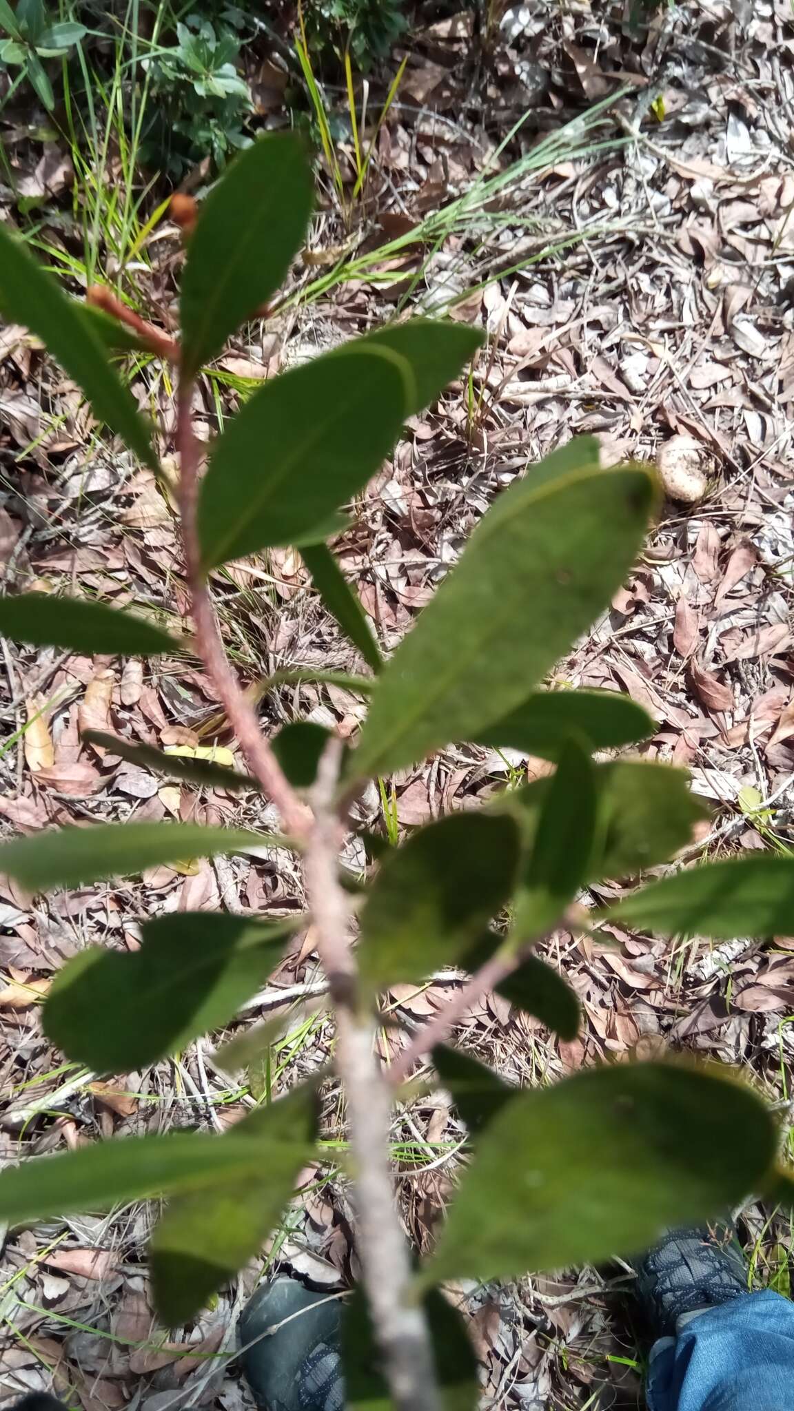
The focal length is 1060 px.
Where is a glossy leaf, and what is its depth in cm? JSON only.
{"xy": [602, 1168], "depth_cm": 19.7}
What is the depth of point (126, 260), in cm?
74.2
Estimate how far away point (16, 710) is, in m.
0.740
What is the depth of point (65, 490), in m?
0.754
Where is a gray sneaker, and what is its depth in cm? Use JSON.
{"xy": [690, 1274], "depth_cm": 85.4}
